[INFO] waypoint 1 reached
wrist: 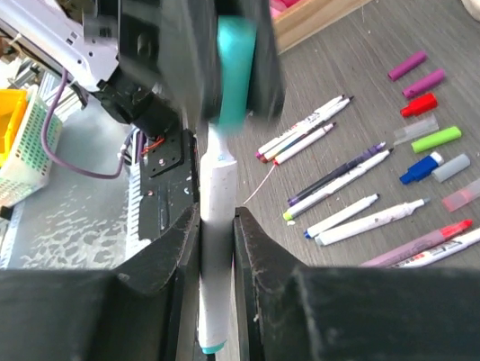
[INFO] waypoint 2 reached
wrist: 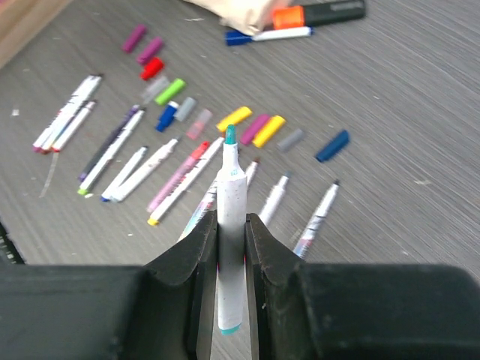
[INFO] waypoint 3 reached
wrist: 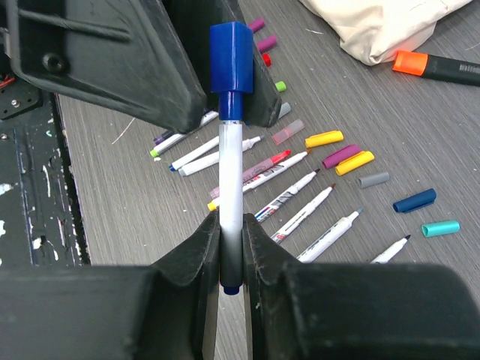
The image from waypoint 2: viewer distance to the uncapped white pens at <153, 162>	34.9 cm
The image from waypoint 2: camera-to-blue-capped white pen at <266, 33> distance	35.3 cm
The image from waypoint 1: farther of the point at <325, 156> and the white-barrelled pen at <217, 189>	The point at <325, 156>
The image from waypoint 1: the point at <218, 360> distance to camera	36.6 cm
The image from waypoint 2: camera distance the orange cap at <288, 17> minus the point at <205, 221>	22.2 cm
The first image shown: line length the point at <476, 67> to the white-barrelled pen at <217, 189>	37.1 cm
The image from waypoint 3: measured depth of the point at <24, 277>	3.4 cm
